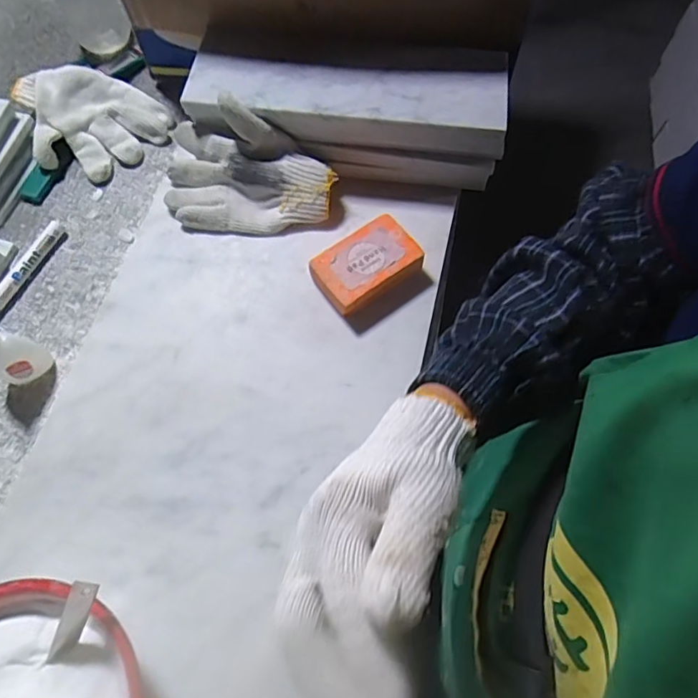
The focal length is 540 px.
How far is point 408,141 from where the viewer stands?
508 mm

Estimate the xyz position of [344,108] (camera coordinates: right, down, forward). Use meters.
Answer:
(-0.004, -0.224, 0.495)

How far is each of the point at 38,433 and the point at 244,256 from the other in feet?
0.784

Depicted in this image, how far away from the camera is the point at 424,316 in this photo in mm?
500

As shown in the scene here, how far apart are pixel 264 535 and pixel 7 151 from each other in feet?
1.564

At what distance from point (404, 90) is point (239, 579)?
44.4 cm

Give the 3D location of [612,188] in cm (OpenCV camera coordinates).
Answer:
(15.7, -9.6, 31.6)

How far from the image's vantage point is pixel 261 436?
1.508ft

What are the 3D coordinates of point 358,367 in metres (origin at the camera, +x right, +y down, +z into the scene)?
(0.009, 0.017, 0.484)

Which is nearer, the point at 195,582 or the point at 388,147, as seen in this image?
the point at 195,582

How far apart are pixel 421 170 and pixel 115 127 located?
1.115ft

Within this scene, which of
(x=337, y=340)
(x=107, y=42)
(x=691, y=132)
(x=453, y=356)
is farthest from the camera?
(x=691, y=132)

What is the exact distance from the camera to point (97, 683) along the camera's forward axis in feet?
1.224

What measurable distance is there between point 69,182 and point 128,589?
417 millimetres

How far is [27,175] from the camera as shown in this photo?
0.570 m

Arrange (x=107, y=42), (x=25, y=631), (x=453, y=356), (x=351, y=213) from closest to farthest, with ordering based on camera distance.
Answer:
1. (x=453, y=356)
2. (x=25, y=631)
3. (x=351, y=213)
4. (x=107, y=42)

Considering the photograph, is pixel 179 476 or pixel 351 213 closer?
pixel 179 476

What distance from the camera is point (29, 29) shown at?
67.3 centimetres

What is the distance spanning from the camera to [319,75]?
50.8cm

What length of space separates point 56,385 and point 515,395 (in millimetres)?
407

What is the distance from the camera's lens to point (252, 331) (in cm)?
49.8

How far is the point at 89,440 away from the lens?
1.532 feet

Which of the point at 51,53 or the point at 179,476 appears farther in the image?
the point at 51,53
